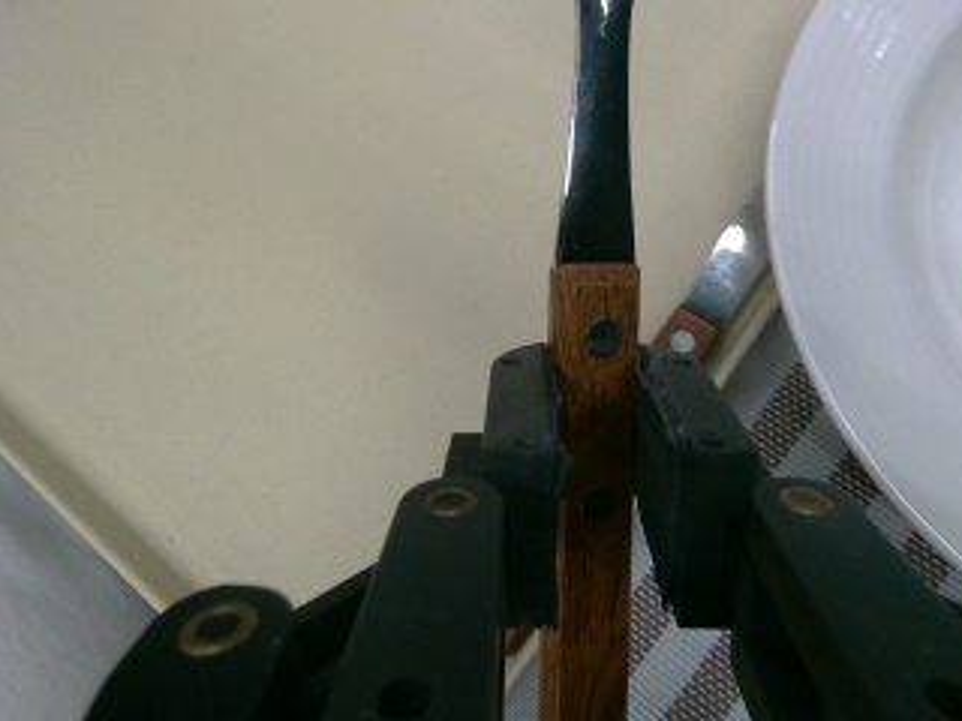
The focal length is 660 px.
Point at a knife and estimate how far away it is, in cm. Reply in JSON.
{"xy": [735, 271], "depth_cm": 17.1}
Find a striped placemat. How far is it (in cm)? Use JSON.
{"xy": [680, 677], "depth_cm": 15.7}
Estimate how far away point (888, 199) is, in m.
0.149
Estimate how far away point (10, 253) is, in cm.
21.8
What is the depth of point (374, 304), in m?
0.192
